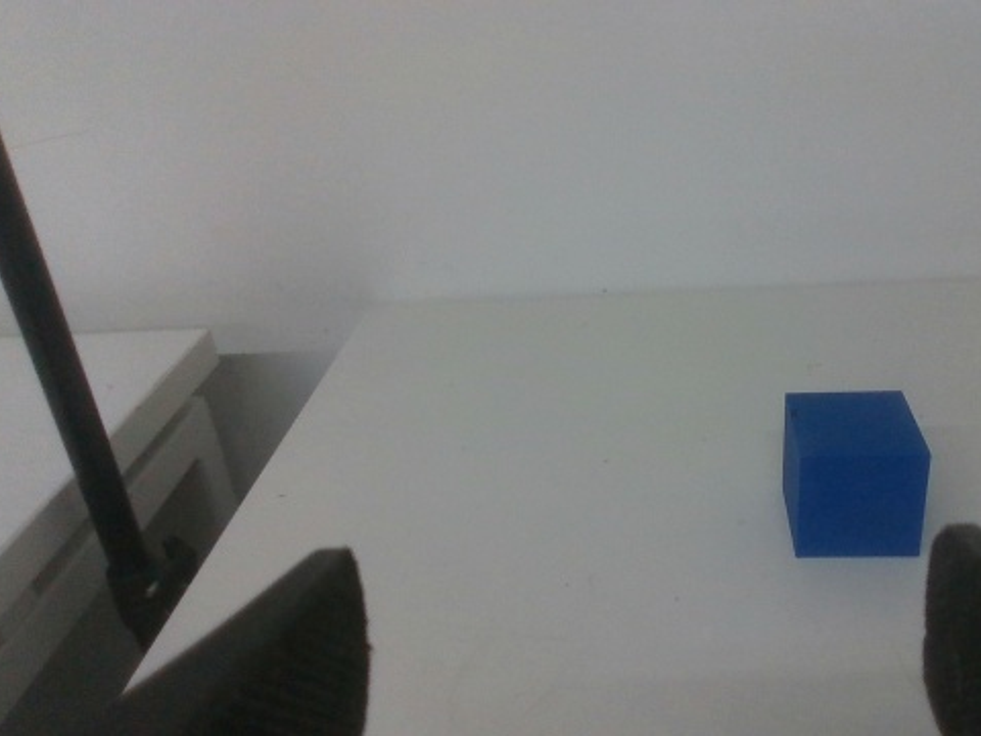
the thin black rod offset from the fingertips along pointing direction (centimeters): 29.7
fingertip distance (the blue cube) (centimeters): 25.9
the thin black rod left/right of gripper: left
